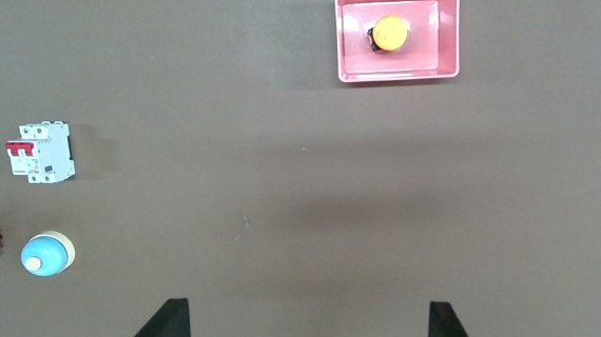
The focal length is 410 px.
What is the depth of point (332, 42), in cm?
54.6
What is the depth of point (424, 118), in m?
0.57
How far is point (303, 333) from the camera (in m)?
0.64
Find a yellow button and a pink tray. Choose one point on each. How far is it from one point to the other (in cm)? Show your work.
Yellow button: pixel (390, 31), depth ≈ 46.1 cm
Pink tray: pixel (427, 4), depth ≈ 53.0 cm
Offset across the image ≈ 8.1 cm
Depth offset = 53.0 - 46.1 = 6.9 cm
Distance = √(offset across the image² + depth offset²) = √(8.1² + 6.9²) = 10.6 cm
